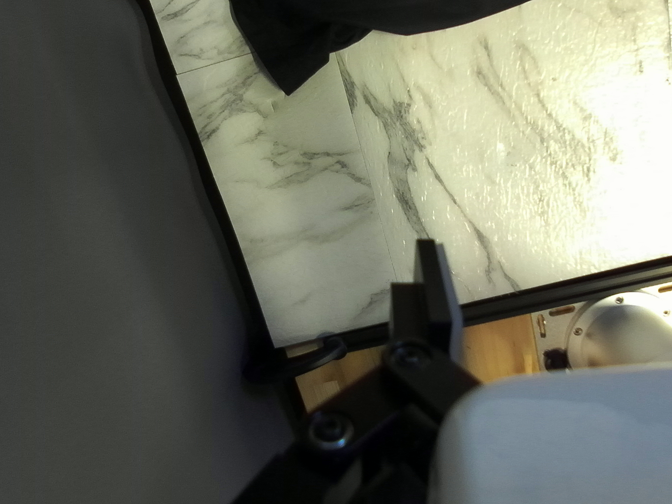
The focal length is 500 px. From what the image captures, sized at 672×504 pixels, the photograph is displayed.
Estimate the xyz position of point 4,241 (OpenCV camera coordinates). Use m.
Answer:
(-0.191, -0.006, 0.312)

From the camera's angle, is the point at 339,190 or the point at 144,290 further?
the point at 339,190

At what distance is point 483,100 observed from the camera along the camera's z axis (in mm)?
493

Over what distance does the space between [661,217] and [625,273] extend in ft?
0.23

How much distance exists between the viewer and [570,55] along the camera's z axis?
473 mm

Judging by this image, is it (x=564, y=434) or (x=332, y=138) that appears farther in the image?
(x=332, y=138)

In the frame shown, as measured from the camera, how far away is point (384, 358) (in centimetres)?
10.6

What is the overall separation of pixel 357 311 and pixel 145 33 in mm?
345

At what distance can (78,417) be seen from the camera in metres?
0.34

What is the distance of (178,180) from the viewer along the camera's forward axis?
507 mm

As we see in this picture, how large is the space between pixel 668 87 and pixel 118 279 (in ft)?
1.70

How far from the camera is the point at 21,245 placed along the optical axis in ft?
1.06

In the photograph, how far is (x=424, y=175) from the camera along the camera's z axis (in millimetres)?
521

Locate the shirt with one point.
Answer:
(409, 11)

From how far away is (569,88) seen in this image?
0.48m

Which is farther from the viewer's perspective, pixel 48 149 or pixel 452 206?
pixel 452 206

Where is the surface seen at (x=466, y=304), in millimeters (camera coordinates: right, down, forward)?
(145, 58, 559)

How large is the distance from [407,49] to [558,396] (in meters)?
0.46
